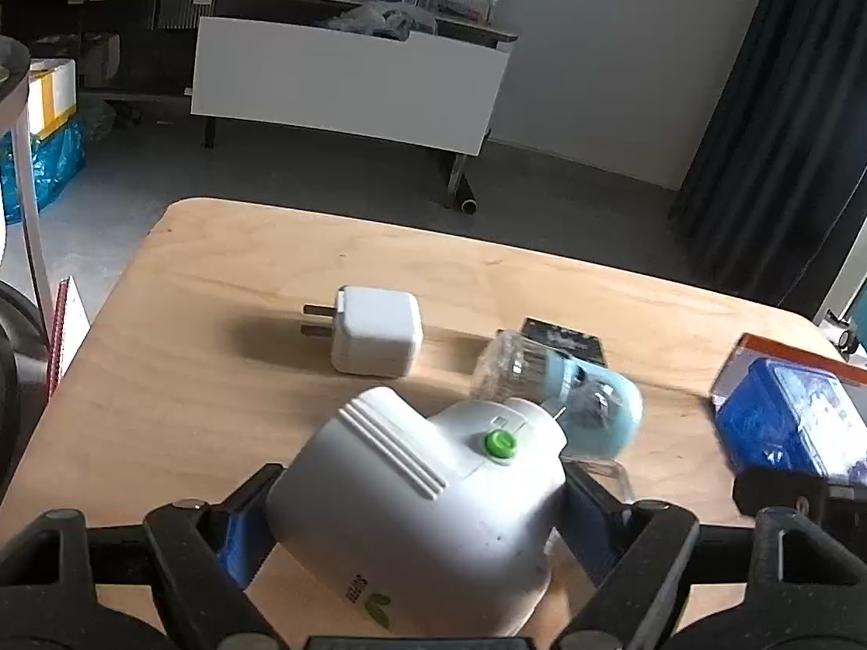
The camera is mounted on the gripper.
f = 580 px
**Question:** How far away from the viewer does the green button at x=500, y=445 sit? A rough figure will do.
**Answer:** 12 cm.

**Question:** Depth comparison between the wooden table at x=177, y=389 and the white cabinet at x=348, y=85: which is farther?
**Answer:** The white cabinet.

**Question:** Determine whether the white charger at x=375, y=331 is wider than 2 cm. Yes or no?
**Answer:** Yes.

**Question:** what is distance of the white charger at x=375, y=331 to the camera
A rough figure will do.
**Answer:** 26 cm.

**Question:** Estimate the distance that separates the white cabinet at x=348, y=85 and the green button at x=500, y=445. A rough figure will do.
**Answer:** 103 cm.

